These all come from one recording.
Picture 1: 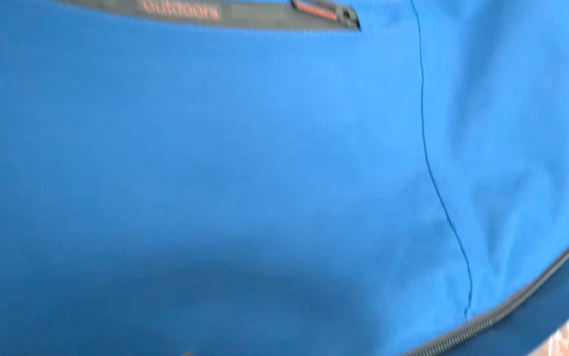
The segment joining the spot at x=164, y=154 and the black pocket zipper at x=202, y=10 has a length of 5.5 cm.
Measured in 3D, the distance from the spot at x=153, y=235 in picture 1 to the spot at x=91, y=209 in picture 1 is 2.1 cm.
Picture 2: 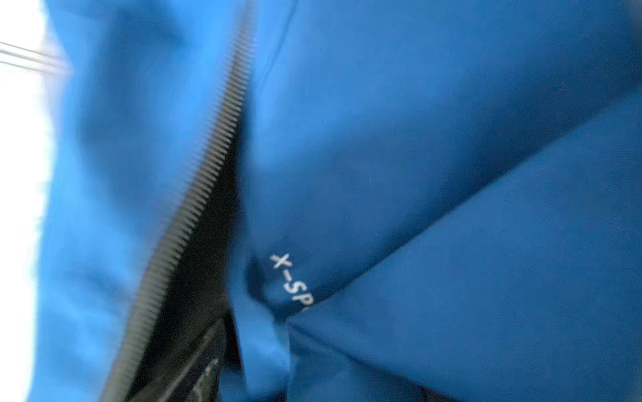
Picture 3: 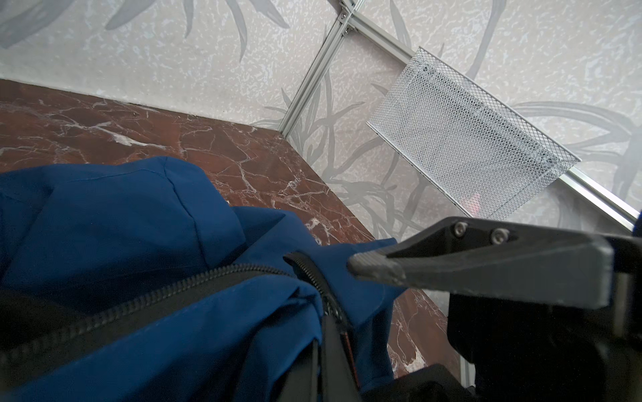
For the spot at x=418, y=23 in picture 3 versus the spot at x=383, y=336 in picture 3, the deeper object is the spot at x=418, y=23 in picture 3.
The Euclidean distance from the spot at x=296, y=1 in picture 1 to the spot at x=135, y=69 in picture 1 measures 7.0 cm.
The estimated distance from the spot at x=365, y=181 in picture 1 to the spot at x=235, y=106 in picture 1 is 6.1 cm.
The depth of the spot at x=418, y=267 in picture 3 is 7.9 cm.
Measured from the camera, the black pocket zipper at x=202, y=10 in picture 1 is 13.0 cm away.
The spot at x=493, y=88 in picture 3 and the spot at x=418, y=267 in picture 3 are 62.0 cm apart.
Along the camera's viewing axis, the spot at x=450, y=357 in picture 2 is 7.6 cm out.
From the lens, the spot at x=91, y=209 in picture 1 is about 11.2 cm away.
